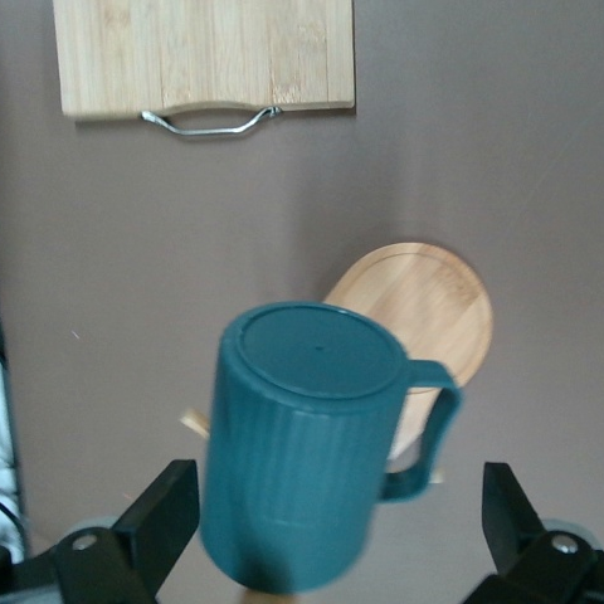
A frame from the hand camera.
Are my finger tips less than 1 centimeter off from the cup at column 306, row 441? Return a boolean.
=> false
